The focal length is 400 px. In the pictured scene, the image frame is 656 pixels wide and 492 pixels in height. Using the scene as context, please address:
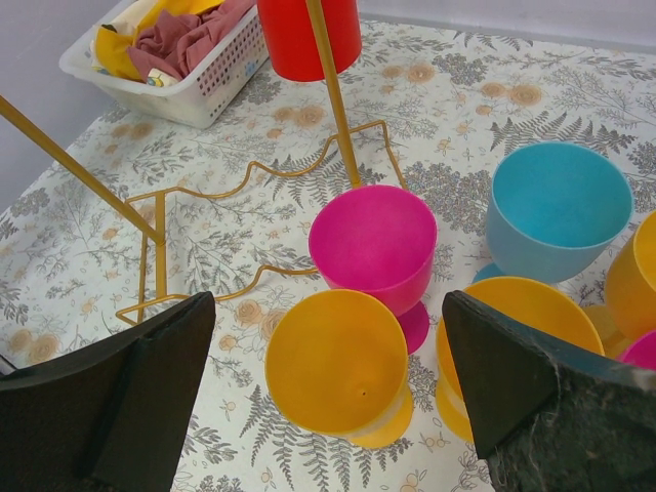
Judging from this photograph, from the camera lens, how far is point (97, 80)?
56.6 cm

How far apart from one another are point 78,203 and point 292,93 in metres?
0.36

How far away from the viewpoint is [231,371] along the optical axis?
41.0 centimetres

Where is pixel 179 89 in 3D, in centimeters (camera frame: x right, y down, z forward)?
(-19.0, -20.2, 49.9)

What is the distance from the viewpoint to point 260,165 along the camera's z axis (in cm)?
53.4

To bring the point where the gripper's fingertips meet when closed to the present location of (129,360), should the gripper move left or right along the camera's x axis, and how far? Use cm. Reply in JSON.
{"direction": "left", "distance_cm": 4.4}

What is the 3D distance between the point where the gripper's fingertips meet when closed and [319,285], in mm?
292

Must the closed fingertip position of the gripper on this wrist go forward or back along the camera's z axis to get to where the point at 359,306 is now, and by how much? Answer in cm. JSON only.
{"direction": "forward", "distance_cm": 10.7}

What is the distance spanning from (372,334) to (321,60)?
0.21 meters

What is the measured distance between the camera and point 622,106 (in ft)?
1.57

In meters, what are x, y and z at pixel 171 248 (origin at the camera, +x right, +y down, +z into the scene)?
(-0.202, -0.003, 0.506)

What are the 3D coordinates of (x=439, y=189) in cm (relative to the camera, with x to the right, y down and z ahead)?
(12.6, -7.2, 47.2)

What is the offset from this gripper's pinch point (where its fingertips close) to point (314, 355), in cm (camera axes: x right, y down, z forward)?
(-1.1, 5.4, 12.8)

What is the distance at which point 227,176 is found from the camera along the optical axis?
55.0 cm

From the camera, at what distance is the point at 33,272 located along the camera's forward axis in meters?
0.53

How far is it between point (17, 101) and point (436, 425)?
0.76 metres

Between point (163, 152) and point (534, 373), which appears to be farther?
point (163, 152)

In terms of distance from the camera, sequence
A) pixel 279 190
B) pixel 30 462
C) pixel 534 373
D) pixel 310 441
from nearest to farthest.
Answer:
pixel 30 462 → pixel 534 373 → pixel 310 441 → pixel 279 190

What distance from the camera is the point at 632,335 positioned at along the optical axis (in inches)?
10.09

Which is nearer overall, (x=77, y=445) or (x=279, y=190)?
(x=77, y=445)

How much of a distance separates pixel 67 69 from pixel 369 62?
44.9 centimetres

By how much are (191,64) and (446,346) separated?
0.49 meters

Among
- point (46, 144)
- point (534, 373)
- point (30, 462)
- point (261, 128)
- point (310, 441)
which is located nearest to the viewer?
point (30, 462)

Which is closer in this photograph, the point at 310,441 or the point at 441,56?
the point at 310,441

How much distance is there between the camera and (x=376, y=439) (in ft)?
1.12

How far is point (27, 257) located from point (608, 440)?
2.216ft

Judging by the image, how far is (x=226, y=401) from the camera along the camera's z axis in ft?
1.30
